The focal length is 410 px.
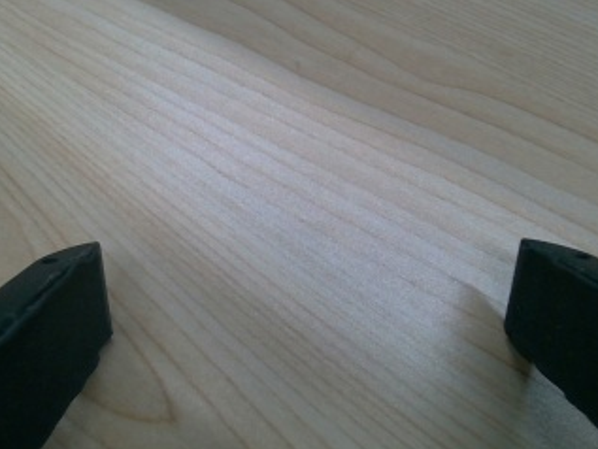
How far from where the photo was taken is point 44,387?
59 millimetres

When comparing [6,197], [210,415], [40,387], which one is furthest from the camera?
[6,197]

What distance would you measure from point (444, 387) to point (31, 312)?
81mm

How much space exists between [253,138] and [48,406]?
0.271 feet

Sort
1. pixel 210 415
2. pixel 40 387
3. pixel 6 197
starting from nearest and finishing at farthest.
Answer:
pixel 40 387 < pixel 210 415 < pixel 6 197

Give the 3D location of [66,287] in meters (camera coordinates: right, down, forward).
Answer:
(-0.038, 0.010, 0.065)

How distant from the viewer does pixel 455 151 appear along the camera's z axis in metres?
0.120

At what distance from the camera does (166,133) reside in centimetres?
11.8

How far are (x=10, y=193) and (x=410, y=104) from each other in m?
0.118

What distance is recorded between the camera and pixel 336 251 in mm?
104

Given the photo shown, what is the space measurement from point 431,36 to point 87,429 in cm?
15.1

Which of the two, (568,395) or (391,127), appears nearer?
(568,395)

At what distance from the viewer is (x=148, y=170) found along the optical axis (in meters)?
0.111

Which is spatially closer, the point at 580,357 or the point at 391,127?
the point at 580,357

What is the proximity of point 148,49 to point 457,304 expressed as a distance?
121mm

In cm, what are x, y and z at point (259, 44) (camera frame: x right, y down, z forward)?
(-1.3, -6.0, 13.7)

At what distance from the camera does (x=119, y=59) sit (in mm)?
130

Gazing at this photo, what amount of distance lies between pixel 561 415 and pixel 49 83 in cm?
16.2

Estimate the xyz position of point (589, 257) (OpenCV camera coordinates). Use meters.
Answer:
(0.051, 0.006, 0.075)

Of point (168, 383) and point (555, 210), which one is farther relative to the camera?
point (555, 210)

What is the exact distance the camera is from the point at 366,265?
10.3 centimetres

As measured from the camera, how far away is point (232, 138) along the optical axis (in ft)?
0.387

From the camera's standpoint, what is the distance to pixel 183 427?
0.273ft
